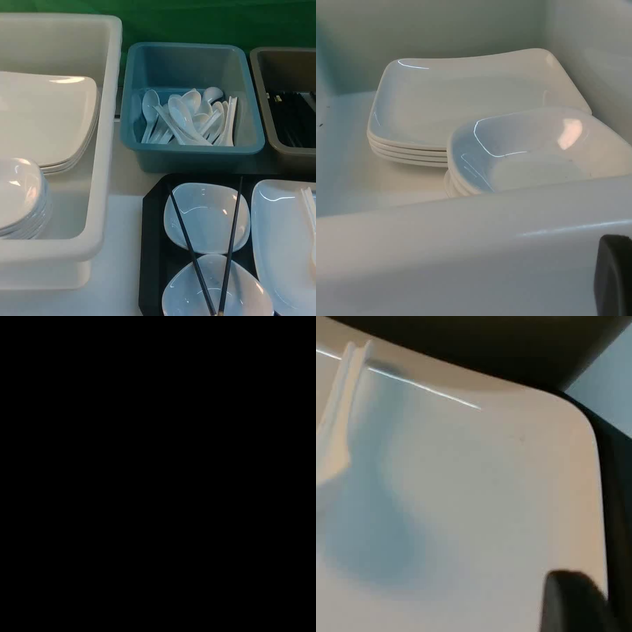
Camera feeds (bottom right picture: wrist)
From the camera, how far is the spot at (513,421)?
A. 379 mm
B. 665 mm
A.
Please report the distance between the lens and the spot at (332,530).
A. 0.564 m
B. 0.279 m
B.
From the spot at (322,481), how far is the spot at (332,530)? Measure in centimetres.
2.7 cm.
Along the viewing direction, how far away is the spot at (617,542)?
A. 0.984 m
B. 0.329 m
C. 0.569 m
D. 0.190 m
B.
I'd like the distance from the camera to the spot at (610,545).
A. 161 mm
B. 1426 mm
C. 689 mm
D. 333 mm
D.
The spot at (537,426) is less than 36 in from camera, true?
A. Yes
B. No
A.
